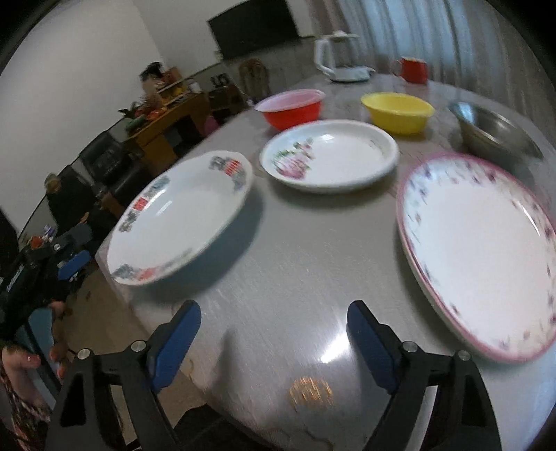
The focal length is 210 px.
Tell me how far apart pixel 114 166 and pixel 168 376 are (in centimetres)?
284.7

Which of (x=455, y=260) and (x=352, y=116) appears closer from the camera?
(x=455, y=260)

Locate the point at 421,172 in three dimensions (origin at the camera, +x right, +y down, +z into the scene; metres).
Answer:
(0.137, -0.064, 0.155)

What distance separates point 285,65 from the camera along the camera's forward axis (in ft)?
5.216

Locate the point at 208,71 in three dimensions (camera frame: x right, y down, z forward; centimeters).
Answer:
(-82.6, -216.7, 197.6)

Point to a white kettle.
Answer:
(342,57)

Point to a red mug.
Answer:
[413, 69]

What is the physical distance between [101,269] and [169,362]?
0.292 m

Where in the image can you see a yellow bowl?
(398,111)

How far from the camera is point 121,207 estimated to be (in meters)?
1.921

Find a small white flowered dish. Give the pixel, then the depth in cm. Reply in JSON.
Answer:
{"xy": [330, 156], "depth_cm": 23.7}

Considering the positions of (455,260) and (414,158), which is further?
(414,158)

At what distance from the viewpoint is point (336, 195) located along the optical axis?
19.9 centimetres

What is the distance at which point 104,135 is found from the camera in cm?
176.9

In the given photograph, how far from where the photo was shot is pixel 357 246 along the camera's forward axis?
15.8cm

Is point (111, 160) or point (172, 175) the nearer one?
point (172, 175)

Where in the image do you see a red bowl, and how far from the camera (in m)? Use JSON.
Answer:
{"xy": [292, 107], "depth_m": 0.265}

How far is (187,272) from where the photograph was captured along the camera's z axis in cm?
19.2

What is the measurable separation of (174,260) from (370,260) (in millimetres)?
153

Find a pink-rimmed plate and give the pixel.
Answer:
(483, 253)

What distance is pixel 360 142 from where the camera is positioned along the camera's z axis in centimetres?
23.3

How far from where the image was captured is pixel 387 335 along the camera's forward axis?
7.4 cm

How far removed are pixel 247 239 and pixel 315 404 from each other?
0.484ft
